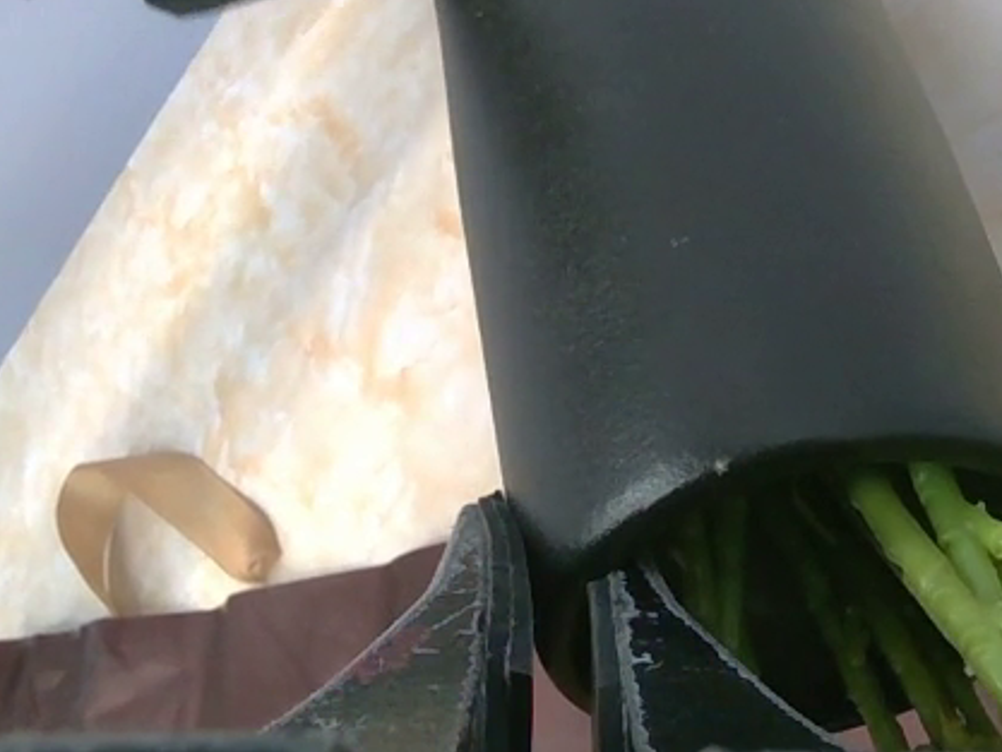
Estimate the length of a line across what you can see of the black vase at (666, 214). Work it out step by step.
True size ≈ 7.4 cm
Endpoints: (471, 270), (943, 135)
Size in the image = sqrt((943 - 471)^2 + (270 - 135)^2) = 491 px
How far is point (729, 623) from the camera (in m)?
0.143
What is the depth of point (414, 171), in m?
0.379
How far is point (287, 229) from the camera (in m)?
0.426
